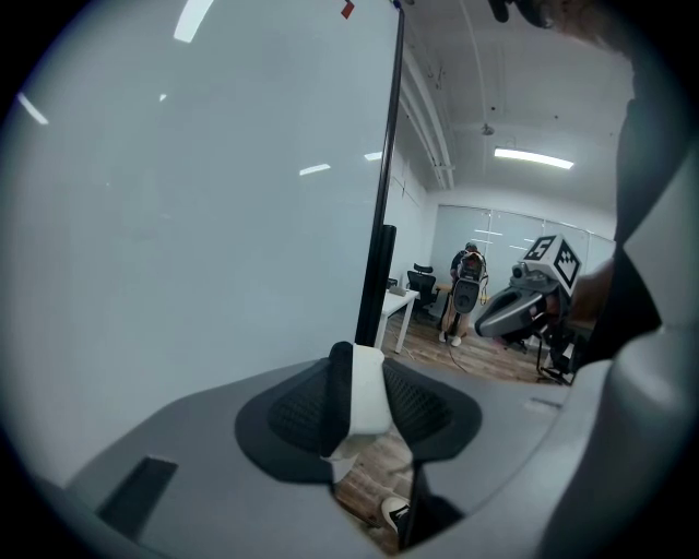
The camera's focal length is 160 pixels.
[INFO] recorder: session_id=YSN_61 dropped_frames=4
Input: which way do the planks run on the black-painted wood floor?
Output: The floor is brown, not black.
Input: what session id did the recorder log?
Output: The recorder logged session id YSN_61.
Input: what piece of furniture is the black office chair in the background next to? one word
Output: Desk
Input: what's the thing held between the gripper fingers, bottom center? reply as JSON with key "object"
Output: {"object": "white-and-black eraser"}
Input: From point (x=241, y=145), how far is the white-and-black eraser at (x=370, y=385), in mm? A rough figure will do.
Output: approx. 152 mm
